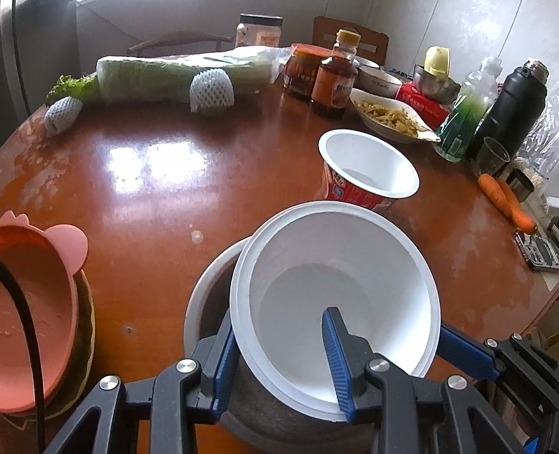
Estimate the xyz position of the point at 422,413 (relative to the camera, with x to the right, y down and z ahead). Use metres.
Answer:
(0.045, 0.058, 0.059)

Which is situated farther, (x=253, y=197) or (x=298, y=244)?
(x=253, y=197)

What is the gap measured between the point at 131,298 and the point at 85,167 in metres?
0.20

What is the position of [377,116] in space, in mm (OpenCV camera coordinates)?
(175, -202, 428)

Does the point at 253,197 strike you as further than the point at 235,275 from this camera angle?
Yes

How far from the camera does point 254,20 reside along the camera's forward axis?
43.1cm

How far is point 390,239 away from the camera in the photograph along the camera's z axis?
14.1 cm

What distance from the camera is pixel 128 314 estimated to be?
0.17 metres

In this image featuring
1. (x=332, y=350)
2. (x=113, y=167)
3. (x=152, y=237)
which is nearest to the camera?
(x=332, y=350)

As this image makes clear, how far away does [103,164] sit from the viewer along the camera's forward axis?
261 mm

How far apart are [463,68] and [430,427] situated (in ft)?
3.93

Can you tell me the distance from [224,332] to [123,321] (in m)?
0.11

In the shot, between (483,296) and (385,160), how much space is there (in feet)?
0.65

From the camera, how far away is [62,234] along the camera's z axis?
0.14 m

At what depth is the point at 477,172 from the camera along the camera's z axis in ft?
1.35

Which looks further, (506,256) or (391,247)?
(506,256)

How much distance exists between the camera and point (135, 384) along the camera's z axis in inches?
2.64

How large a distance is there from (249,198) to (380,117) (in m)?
0.31

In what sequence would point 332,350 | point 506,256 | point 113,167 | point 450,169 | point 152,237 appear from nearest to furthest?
point 332,350 < point 152,237 < point 113,167 < point 506,256 < point 450,169

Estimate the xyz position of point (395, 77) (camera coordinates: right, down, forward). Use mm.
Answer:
(318, -425, 607)

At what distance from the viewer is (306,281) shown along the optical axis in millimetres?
159

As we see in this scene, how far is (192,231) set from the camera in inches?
8.75

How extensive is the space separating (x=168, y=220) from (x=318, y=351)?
0.554 ft
